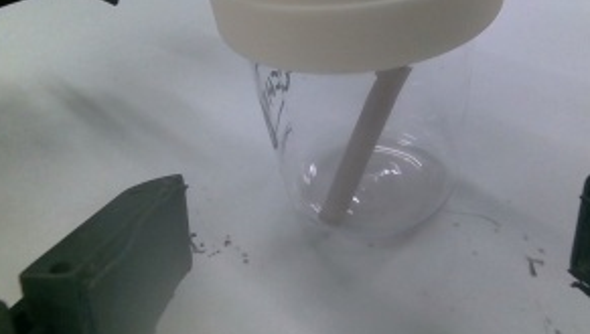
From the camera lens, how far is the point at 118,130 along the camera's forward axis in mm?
255

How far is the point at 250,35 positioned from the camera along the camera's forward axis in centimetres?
10.8

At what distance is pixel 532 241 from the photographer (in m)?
0.160

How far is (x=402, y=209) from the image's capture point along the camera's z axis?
0.558 ft

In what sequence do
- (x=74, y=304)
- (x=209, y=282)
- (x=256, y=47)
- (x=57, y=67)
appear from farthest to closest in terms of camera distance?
(x=57, y=67), (x=209, y=282), (x=256, y=47), (x=74, y=304)

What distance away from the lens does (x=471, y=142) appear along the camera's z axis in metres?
0.202

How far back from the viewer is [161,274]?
0.081 metres

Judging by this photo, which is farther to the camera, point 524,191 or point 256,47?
point 524,191

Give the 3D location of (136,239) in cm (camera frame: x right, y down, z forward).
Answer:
(-2.5, 1.2, 7.3)

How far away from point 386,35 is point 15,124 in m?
0.257

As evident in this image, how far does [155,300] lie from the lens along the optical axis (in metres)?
0.079

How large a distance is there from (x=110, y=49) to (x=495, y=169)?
275 mm

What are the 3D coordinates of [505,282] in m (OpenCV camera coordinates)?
(0.075, 0.041, 0.150)

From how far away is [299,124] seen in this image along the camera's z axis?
0.138 meters

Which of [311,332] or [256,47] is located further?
[311,332]

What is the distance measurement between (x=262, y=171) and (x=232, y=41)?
10.3cm

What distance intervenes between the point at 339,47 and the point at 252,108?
156 mm

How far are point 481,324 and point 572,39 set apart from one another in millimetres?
201

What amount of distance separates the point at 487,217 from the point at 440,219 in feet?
0.061

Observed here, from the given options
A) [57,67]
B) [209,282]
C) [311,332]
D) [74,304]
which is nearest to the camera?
[74,304]

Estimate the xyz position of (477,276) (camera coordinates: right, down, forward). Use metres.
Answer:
(0.066, 0.040, 0.154)

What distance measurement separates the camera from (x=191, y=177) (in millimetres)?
218

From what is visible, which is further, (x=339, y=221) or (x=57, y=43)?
(x=57, y=43)
